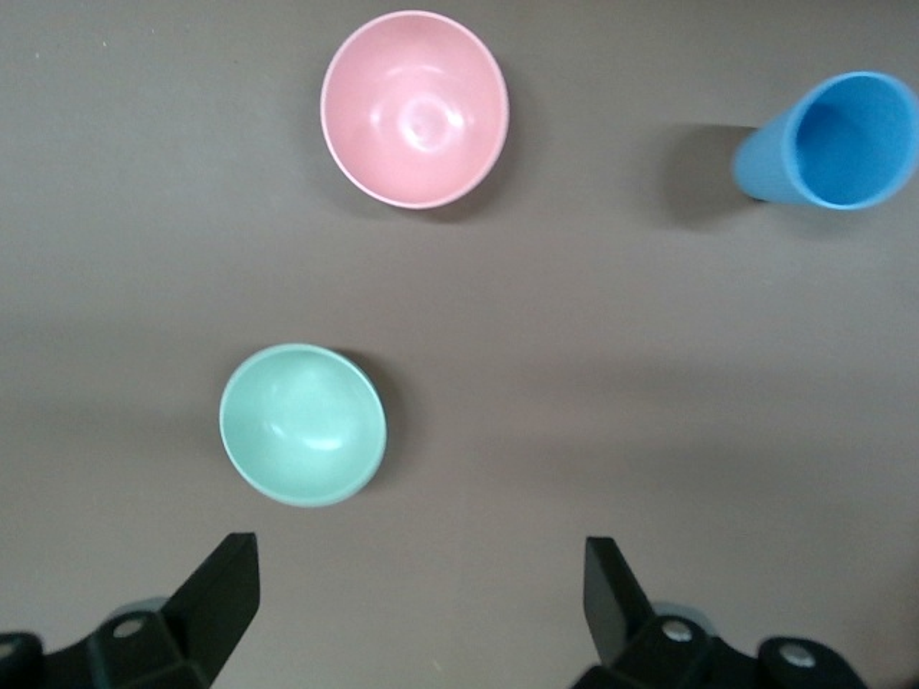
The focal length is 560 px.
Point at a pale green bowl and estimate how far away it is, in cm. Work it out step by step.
Location: (302, 422)
Endpoints: (241, 363), (363, 485)
Span in pixels = sqrt((363 - 241)^2 + (485 - 363)^2) = 173 px
Real span ≈ 14.1 cm
Depth = focal length * real span / span in pixels = 560 * 14.1 / 173 = 45.6 cm
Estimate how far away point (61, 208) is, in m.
0.475
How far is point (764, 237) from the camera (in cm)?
46.0
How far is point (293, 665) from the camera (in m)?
0.553
